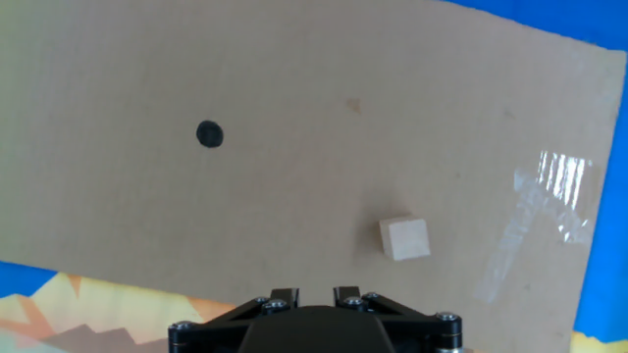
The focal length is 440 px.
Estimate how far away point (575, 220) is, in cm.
40.1
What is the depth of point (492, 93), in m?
0.393
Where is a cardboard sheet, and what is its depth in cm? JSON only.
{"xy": [385, 104], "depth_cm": 38.2}
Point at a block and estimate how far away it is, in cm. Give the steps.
Pixel: (404, 229)
Edges: (383, 241), (427, 234)
Apparent size = sqrt((427 - 383)**2 + (241 - 234)**2) = 45 px
True size ~ 3.5 cm
Depth = focal length * true size / apparent size = 440 * 3.5 / 45 = 34.2 cm
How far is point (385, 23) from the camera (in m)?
0.383
